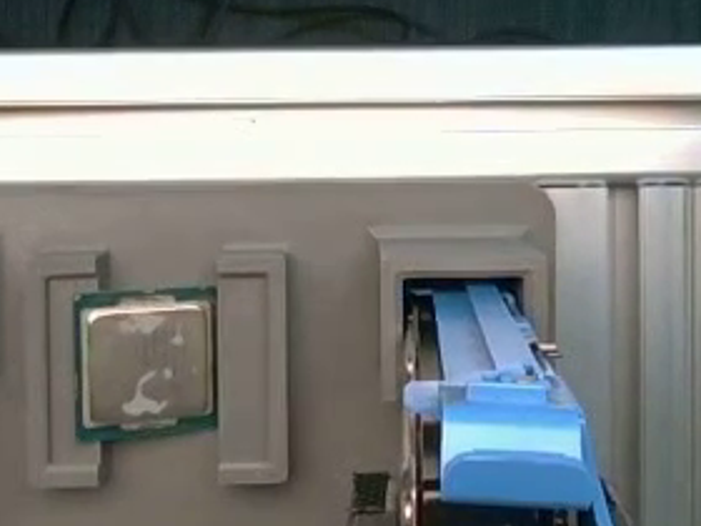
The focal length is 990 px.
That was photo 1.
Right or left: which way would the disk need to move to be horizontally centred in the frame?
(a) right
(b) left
(b)
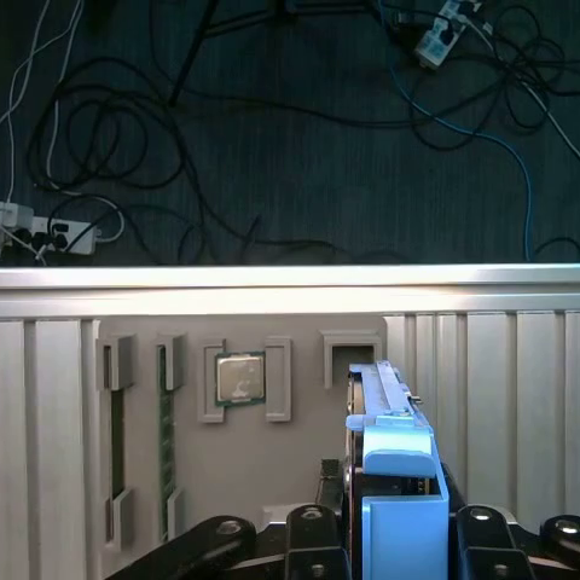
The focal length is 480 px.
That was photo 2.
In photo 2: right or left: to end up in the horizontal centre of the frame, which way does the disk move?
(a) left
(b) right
(a)
